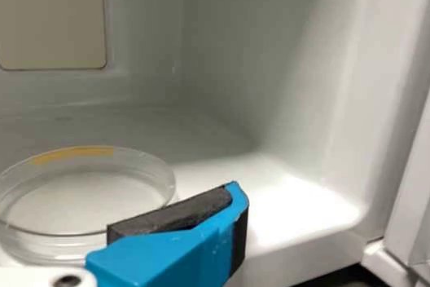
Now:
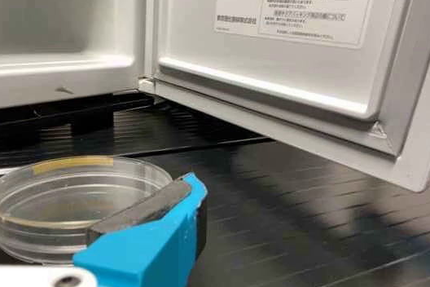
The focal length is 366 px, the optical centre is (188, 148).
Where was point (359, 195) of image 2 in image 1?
out of view
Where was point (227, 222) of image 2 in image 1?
out of view
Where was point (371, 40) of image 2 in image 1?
out of view
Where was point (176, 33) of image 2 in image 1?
out of view
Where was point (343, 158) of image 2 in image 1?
out of view
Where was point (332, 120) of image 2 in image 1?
out of view
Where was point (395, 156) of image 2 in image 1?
out of view
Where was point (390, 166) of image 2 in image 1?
out of view
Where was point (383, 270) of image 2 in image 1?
out of view
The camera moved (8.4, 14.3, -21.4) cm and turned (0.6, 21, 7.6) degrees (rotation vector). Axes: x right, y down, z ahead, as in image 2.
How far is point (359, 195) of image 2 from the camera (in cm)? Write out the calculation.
Match in image 1: out of view, so can't triangulate
Estimated depth ≈ 30.2 cm
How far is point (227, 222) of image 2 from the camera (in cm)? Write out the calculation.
Match in image 1: out of view, so can't triangulate
Estimated depth ≈ 25.5 cm
